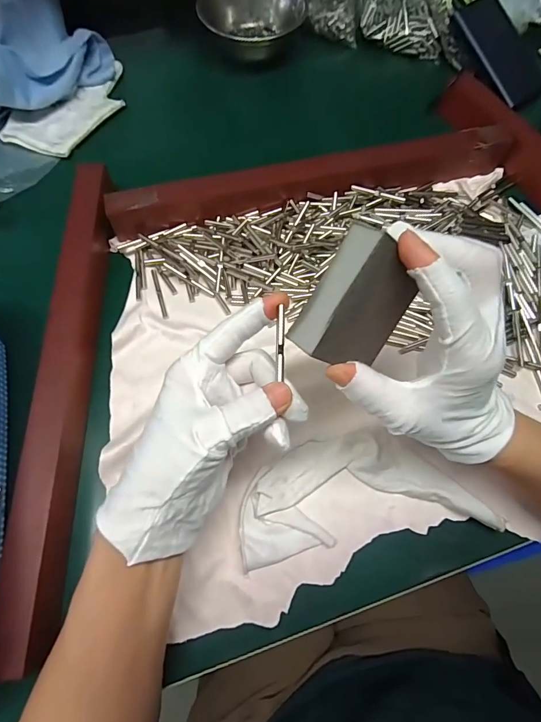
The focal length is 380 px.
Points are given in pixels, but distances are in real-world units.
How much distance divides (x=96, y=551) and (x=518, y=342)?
35.4cm

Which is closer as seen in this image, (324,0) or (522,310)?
(522,310)

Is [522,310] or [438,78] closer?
[522,310]

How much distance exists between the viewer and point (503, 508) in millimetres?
290

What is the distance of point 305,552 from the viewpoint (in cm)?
27.5

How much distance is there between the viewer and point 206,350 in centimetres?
21.0

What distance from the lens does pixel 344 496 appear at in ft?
0.94

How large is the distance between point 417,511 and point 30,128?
53.9cm

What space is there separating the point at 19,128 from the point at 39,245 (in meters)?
0.13

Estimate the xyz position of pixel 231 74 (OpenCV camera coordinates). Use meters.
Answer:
(-0.052, -0.379, 0.493)

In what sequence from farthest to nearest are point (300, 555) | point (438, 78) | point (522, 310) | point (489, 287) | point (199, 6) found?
point (438, 78) > point (199, 6) > point (522, 310) > point (300, 555) > point (489, 287)

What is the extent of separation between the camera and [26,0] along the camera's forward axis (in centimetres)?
37.7

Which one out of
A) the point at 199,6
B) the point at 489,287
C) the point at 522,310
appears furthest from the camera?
the point at 199,6

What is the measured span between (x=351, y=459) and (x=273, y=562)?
9.3 centimetres

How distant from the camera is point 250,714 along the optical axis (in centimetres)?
35.3

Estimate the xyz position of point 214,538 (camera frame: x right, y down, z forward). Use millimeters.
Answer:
(-42, 130, 278)

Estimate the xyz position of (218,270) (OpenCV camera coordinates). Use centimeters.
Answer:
(-4.9, -8.4, 34.7)

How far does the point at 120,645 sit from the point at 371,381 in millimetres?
194

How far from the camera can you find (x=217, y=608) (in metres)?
0.26

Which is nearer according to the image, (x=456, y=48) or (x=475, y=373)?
(x=475, y=373)

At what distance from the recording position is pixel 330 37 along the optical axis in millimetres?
480

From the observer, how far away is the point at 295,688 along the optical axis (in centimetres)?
36.7

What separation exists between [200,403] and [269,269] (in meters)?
0.18
